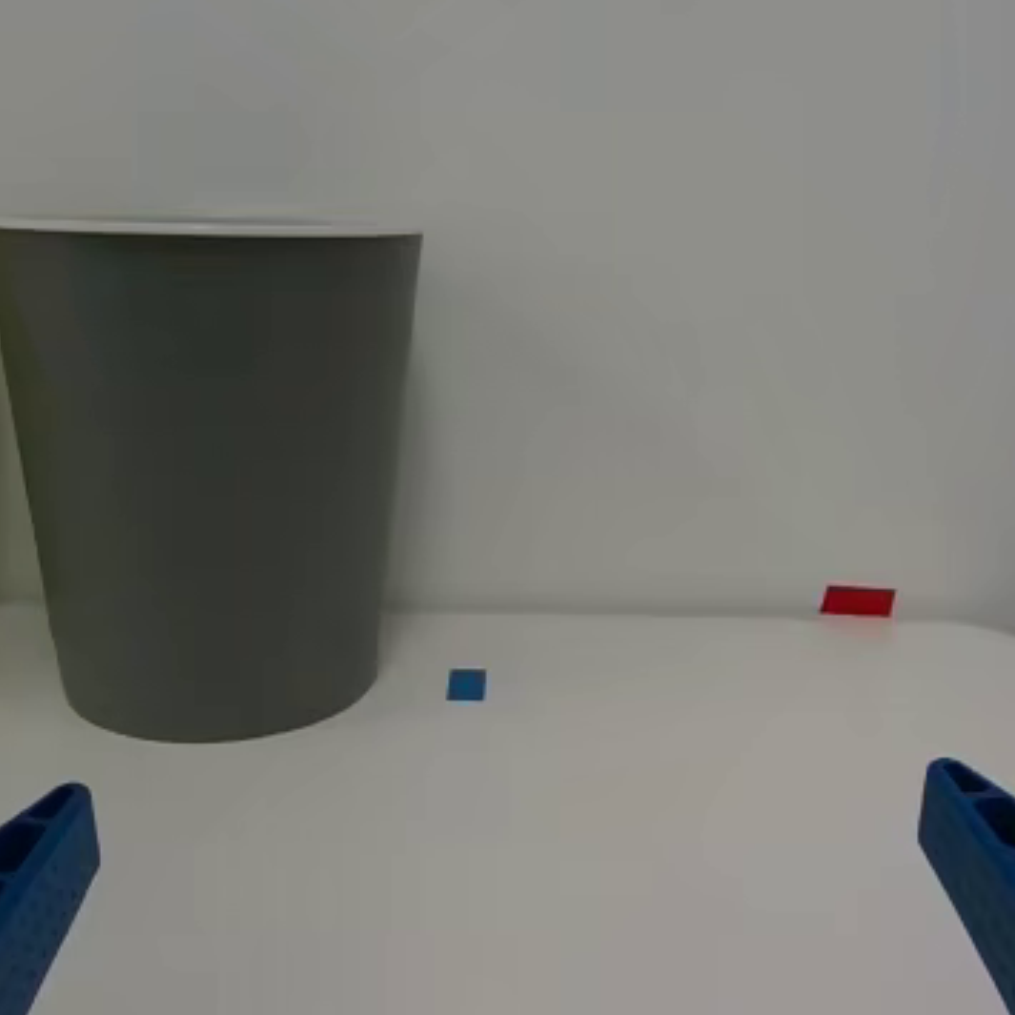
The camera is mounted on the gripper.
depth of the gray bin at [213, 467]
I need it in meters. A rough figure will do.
0.47 m

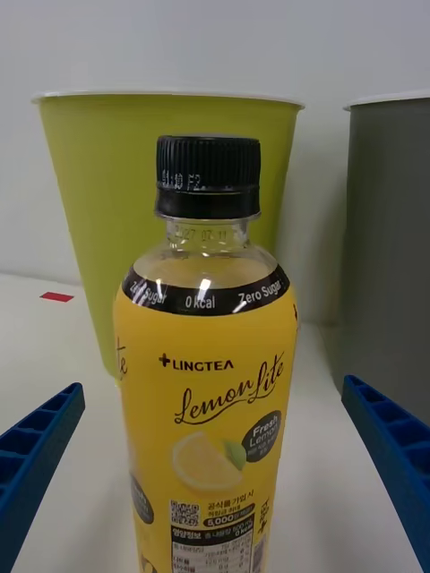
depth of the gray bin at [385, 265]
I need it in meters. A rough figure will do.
0.22 m

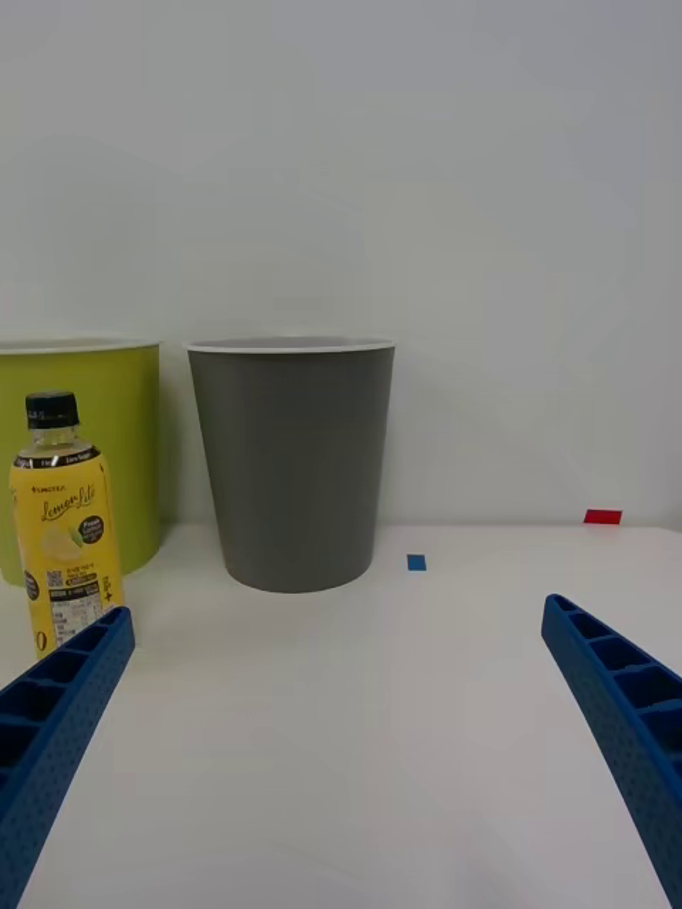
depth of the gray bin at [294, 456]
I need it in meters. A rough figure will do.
0.48 m

